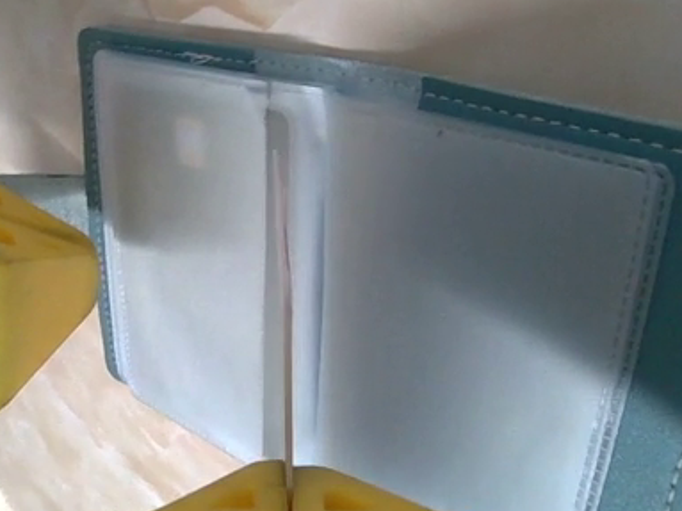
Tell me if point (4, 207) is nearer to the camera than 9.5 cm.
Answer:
Nope
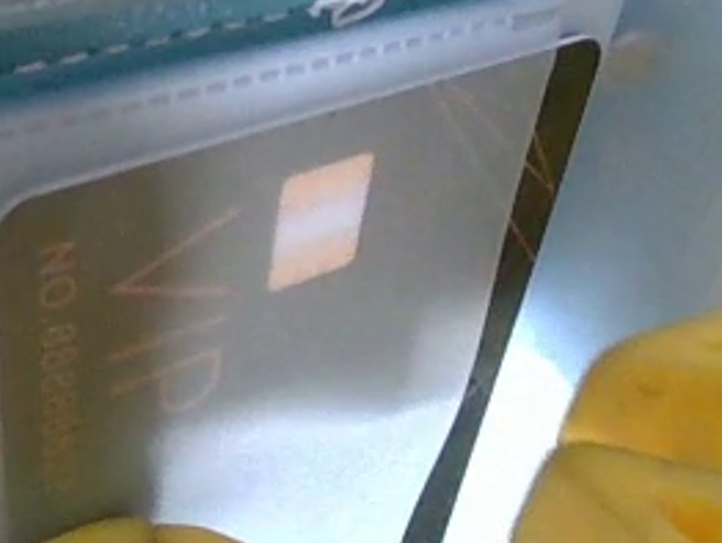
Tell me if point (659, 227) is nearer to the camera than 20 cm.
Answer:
Yep
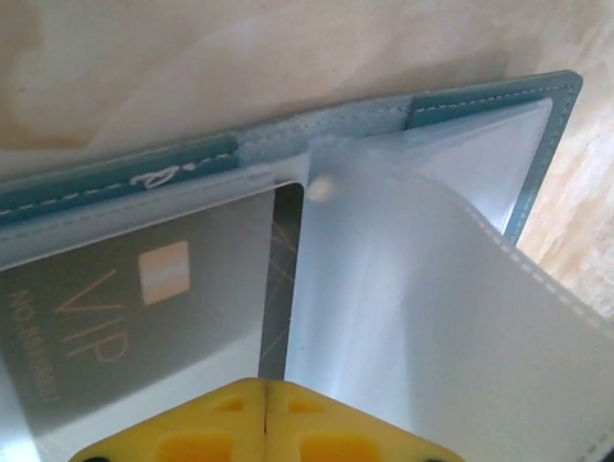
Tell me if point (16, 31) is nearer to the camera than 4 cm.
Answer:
Nope
